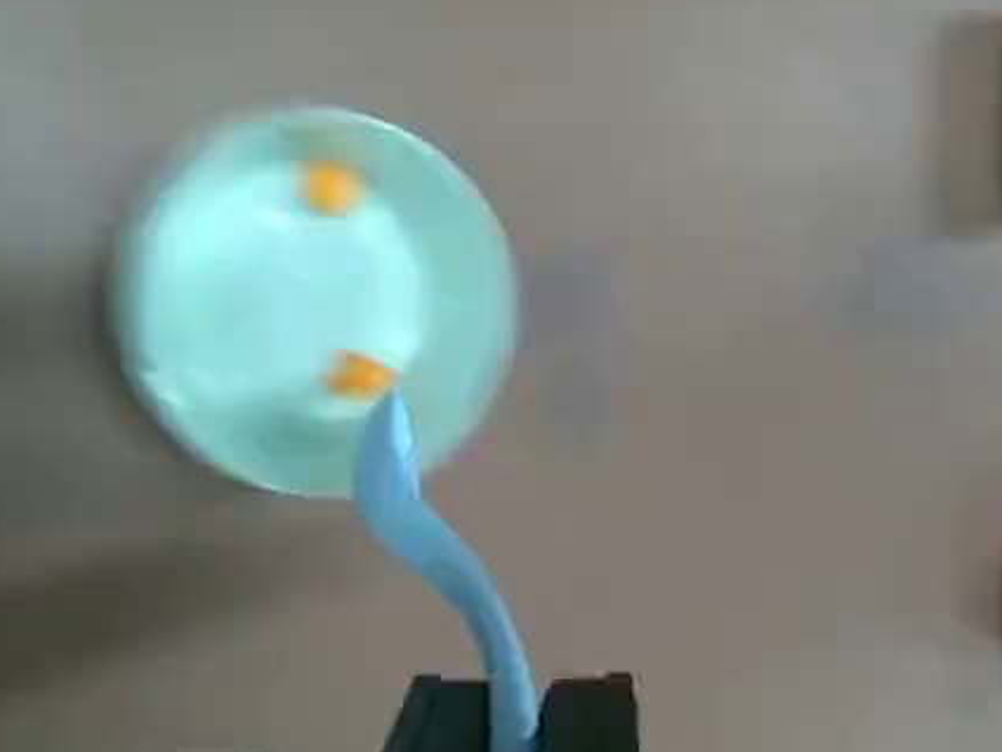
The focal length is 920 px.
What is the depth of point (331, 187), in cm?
30.6
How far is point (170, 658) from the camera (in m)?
0.317
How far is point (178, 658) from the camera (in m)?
0.318
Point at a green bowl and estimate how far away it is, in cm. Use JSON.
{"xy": [173, 319], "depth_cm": 28.3}
